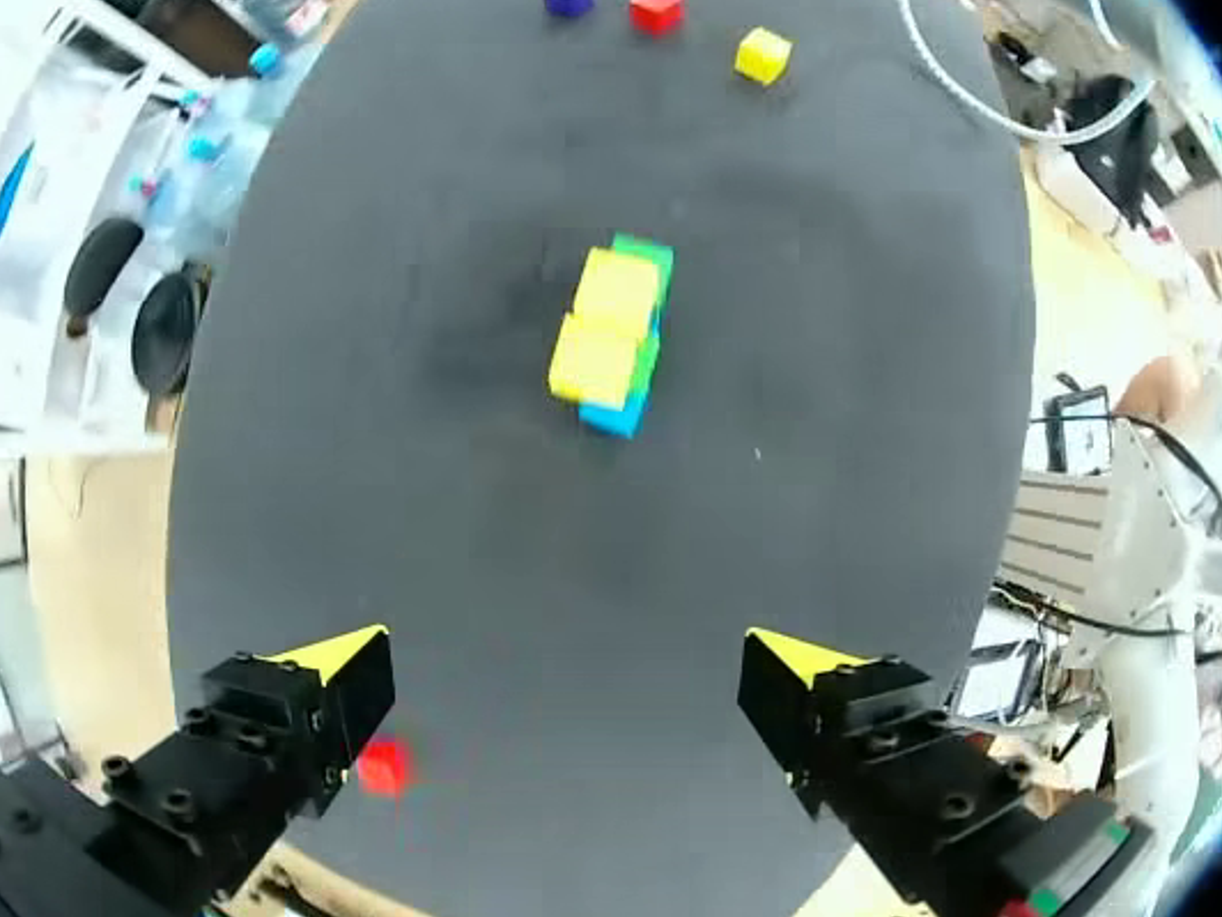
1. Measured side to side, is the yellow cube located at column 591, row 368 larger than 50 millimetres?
No.
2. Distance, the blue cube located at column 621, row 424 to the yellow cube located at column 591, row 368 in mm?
63
